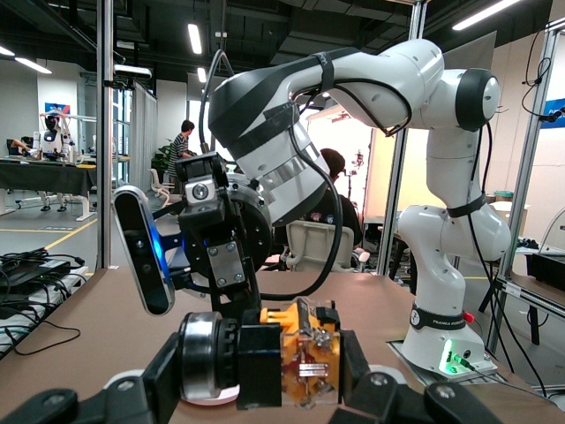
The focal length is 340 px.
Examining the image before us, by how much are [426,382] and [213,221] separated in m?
0.76

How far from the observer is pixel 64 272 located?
3.967 feet

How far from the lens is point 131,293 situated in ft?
3.77

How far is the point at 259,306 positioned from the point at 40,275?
1109 millimetres

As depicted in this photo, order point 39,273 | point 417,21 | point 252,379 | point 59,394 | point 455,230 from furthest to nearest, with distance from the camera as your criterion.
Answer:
1. point 417,21
2. point 39,273
3. point 455,230
4. point 252,379
5. point 59,394

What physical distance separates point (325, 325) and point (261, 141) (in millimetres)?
295

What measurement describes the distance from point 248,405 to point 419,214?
0.79 metres

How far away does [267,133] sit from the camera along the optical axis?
1.315 ft

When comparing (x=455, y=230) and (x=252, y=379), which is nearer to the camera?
(x=252, y=379)

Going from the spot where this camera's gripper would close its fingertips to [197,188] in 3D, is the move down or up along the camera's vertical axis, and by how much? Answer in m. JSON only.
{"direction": "up", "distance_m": 0.086}

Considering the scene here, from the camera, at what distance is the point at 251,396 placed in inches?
5.36

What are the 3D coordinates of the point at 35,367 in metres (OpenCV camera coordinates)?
(-0.542, 0.329, 0.737)

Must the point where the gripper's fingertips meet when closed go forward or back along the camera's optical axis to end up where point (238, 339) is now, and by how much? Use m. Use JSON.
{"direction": "back", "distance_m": 0.025}

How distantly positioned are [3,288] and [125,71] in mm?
795

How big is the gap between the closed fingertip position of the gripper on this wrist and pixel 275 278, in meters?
1.29

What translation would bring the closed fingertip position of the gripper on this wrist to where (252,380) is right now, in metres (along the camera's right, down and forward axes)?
(-0.003, 0.003, -0.029)

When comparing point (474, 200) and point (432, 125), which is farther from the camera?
point (474, 200)

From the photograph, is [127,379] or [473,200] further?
[473,200]

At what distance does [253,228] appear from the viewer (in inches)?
13.10

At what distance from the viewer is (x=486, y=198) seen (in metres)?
0.75

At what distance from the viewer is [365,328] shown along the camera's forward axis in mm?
1059

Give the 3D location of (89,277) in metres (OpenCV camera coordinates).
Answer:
(-0.733, 0.232, 1.271)

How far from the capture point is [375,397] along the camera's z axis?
0.10m

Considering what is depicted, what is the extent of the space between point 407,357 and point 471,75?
680mm

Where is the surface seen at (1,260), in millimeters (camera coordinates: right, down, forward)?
(-932, 145, 1114)

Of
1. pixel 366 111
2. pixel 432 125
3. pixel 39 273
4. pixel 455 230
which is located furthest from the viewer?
pixel 39 273

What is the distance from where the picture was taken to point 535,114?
63.47 inches
